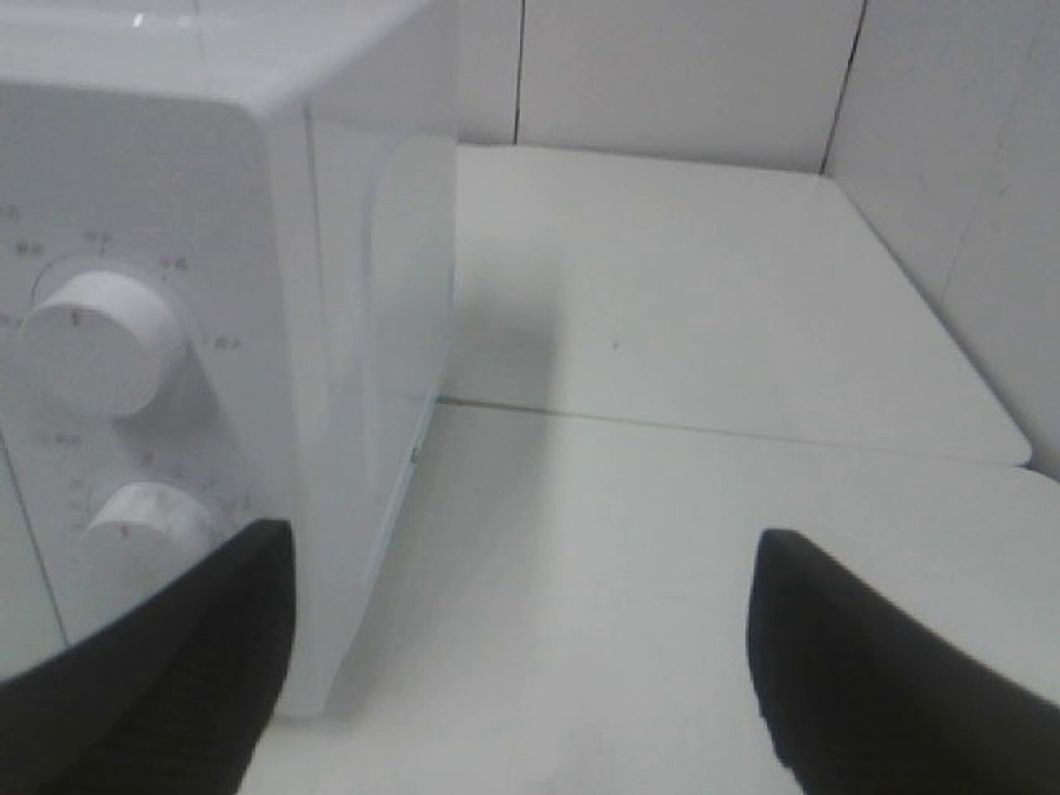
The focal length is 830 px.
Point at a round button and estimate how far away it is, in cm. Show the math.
Location: (101, 343)
Edge pixels: (57, 398), (148, 287)
Span in the image = √((148 - 57)² + (398 - 287)²) = 144 px
Physical span ≈ 3.9 cm
Distance from the camera = focal length × physical span / span in the image = 830 × 3.9 / 144 = 22.5 cm
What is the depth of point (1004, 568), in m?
0.43
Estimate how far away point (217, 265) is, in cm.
21.4
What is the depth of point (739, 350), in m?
0.60
